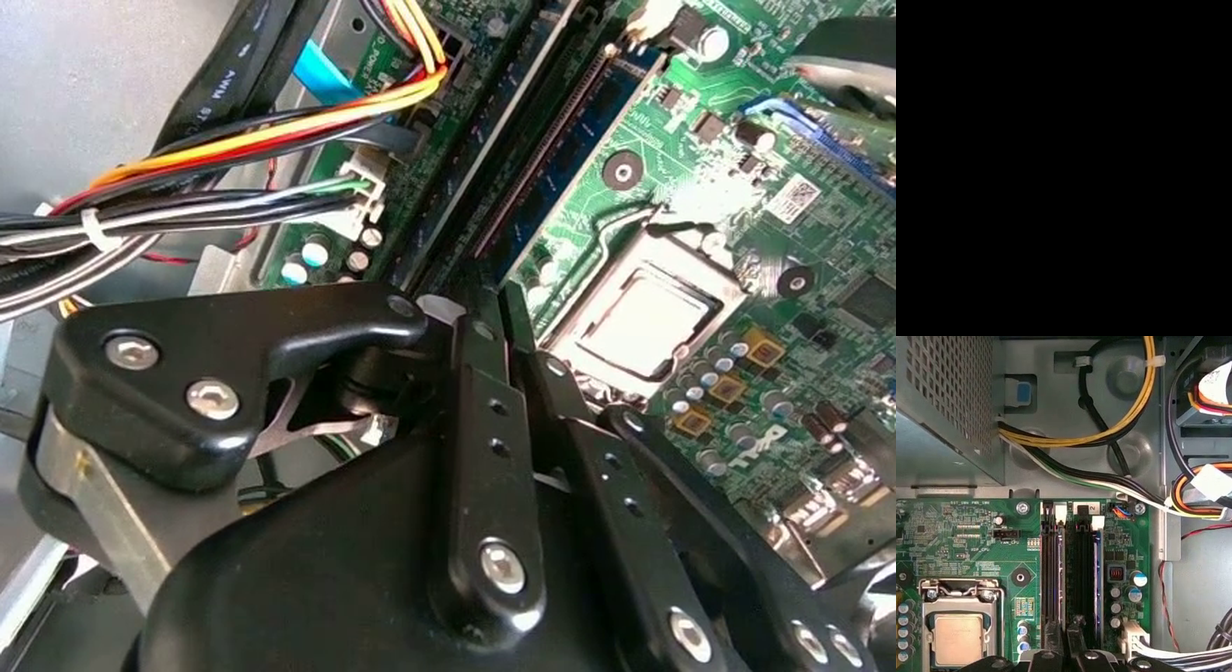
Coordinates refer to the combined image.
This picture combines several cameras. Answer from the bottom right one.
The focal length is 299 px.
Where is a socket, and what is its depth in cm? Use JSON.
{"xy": [959, 637], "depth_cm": 18.1}
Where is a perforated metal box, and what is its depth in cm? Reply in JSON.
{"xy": [919, 404], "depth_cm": 7.1}
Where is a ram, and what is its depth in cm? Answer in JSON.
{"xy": [1060, 576], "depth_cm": 16.7}
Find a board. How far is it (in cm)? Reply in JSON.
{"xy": [956, 540], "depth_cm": 18.8}
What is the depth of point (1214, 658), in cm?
13.3
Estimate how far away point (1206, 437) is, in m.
0.19
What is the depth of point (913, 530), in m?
0.19
